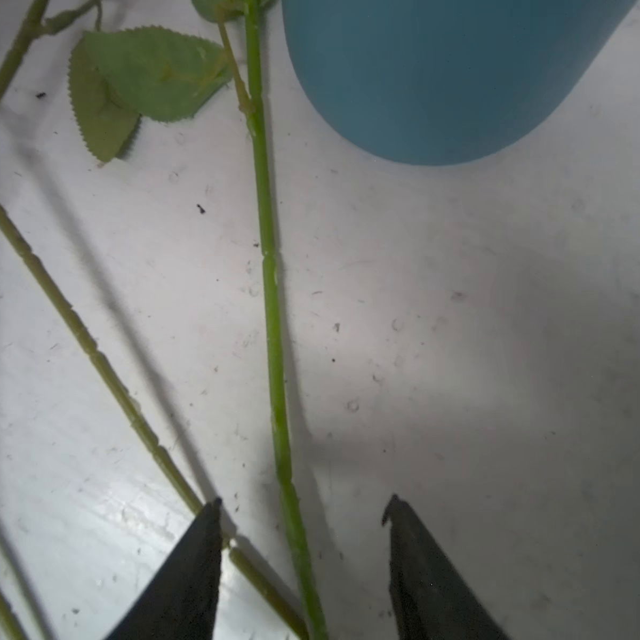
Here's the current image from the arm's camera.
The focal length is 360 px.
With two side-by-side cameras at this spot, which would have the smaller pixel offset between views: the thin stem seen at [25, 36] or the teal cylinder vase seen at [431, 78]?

The thin stem

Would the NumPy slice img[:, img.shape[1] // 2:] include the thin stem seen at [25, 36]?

No

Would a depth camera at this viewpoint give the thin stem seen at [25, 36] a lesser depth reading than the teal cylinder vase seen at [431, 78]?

No

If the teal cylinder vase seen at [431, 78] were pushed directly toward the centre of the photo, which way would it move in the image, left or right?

Left

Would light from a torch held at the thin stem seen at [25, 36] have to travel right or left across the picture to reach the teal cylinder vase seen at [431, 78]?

Right

